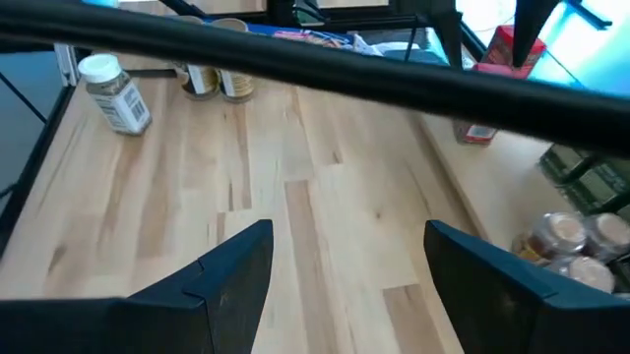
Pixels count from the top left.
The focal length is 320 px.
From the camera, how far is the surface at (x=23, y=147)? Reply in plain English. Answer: Somewhere near 44.3 cm.
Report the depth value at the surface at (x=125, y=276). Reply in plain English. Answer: Roughly 34.2 cm.
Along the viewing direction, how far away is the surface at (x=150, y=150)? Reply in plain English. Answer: 45.0 cm, roughly.
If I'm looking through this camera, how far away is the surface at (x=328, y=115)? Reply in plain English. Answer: Depth: 50.9 cm.
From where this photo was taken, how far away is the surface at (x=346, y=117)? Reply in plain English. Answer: I'd say 50.8 cm.
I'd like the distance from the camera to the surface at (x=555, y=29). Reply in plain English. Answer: Roughly 242.0 cm from the viewpoint.
